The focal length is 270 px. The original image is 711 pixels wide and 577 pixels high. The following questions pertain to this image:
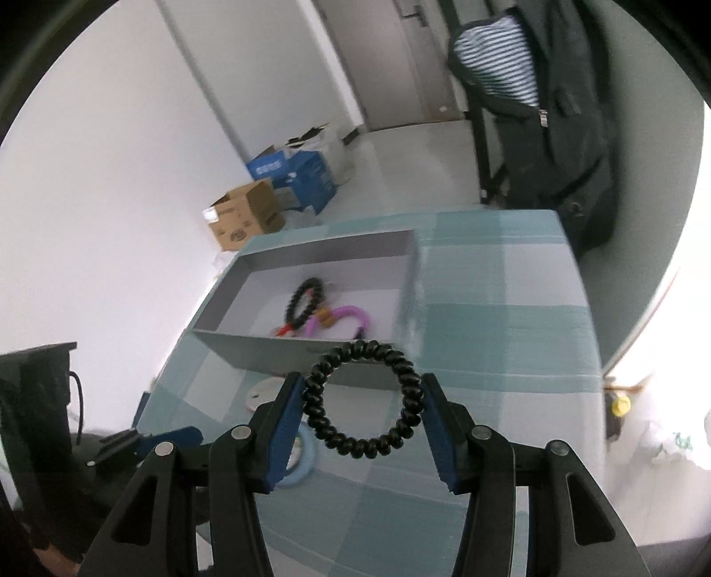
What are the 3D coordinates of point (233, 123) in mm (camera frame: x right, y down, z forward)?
(-649, -926, 1030)

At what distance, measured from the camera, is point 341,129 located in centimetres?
188.4

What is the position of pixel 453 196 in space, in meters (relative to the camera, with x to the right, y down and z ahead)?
(0.382, -0.471, 1.049)

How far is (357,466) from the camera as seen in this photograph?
0.155 meters

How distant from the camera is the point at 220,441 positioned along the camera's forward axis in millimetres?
69

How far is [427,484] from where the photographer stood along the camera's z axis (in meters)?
0.134

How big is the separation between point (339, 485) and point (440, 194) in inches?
46.17

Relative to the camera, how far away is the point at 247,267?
0.879 ft

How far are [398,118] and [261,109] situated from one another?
129.1cm

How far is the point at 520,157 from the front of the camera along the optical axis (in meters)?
0.286

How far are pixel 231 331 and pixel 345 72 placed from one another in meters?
2.439

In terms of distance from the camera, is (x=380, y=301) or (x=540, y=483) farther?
(x=380, y=301)

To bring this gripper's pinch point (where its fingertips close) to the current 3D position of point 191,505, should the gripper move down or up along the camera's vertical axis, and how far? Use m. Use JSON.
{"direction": "down", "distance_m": 0.023}

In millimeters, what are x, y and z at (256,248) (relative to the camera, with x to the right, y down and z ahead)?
(-161, -90, 387)

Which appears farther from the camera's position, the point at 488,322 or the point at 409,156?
the point at 409,156

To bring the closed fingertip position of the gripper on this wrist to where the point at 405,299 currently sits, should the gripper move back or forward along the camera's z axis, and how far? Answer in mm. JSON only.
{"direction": "forward", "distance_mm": 27}

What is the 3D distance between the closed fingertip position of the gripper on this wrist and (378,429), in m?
0.059

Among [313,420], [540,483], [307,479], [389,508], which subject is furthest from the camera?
[307,479]

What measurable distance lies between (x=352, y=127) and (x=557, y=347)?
2.498m

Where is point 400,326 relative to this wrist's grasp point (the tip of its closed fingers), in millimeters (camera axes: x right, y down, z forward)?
(19, -26, 15)

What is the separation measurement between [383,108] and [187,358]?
2443 mm

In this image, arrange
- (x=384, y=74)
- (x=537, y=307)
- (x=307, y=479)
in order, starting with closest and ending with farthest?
1. (x=307, y=479)
2. (x=537, y=307)
3. (x=384, y=74)

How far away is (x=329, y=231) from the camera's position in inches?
13.73

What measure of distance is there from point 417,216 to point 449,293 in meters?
0.129

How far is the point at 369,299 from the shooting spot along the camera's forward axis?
242 millimetres

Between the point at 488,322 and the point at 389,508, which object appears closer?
the point at 389,508

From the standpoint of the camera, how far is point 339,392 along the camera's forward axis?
196mm
